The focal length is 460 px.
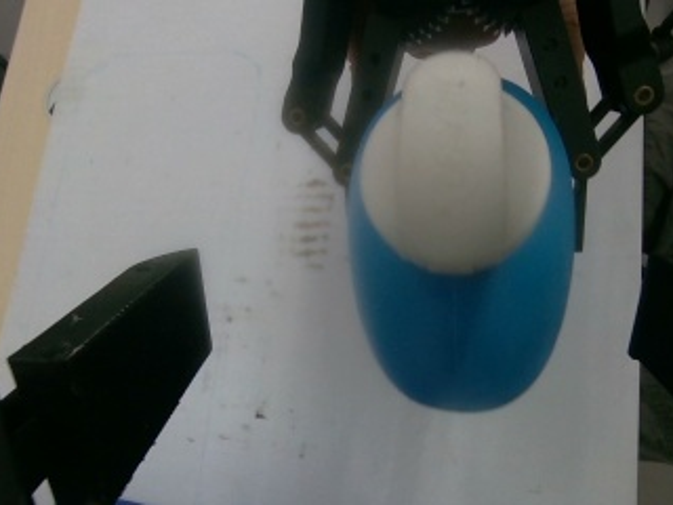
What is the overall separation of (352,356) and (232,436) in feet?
0.353

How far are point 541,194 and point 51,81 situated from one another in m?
0.523

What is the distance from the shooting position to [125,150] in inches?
16.43

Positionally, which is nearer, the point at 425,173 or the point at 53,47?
the point at 425,173

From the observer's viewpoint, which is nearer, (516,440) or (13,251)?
(516,440)

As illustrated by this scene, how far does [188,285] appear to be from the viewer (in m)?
0.091

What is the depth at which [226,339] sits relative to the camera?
0.359m

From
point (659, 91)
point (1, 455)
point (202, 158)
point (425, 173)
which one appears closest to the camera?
point (1, 455)

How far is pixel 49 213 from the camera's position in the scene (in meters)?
0.425

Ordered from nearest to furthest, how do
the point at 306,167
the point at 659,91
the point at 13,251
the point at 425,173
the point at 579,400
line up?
the point at 425,173 → the point at 659,91 → the point at 579,400 → the point at 306,167 → the point at 13,251

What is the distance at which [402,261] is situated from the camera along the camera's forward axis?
0.091 meters

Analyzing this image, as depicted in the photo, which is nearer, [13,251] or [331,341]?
[331,341]

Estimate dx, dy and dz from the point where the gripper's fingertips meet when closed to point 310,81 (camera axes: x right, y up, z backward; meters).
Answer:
(-0.026, 0.058, -0.024)

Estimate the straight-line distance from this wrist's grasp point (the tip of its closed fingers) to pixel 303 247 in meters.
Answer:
0.249

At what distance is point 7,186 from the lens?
0.462 metres

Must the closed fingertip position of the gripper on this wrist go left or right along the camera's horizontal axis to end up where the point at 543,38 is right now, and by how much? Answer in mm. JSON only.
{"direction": "right", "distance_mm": 37}

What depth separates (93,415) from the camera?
66 mm

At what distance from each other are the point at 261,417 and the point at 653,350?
305mm

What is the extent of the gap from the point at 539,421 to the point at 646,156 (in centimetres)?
27.6

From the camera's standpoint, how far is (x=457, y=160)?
2.97 inches

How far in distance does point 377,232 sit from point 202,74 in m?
0.376

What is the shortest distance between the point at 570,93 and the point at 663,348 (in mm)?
77

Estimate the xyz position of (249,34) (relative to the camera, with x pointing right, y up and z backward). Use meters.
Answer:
(-0.076, 0.192, -0.407)

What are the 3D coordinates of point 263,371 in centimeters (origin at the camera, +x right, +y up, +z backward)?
(-5.3, -8.9, -34.7)

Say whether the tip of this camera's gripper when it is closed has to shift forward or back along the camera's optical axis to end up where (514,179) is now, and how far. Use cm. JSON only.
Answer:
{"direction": "back", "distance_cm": 3.1}

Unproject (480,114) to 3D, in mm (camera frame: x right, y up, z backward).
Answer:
(24, 23, -75)

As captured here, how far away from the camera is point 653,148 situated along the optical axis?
400 mm
